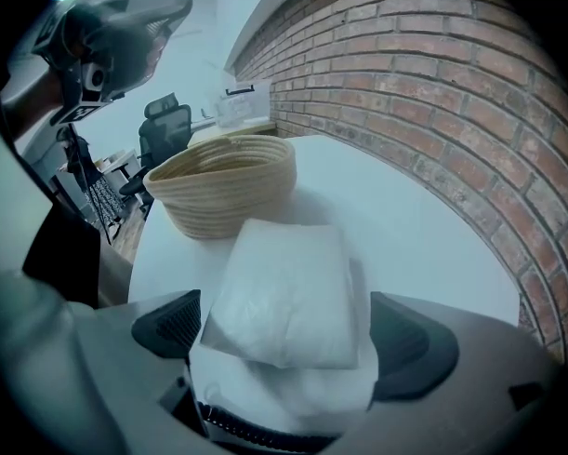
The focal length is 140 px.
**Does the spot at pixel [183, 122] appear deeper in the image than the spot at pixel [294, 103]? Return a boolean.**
True

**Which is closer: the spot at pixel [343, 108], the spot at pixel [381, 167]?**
spot at pixel [381, 167]

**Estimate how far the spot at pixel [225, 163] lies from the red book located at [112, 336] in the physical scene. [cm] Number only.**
Not in view.

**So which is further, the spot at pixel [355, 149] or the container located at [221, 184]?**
spot at pixel [355, 149]

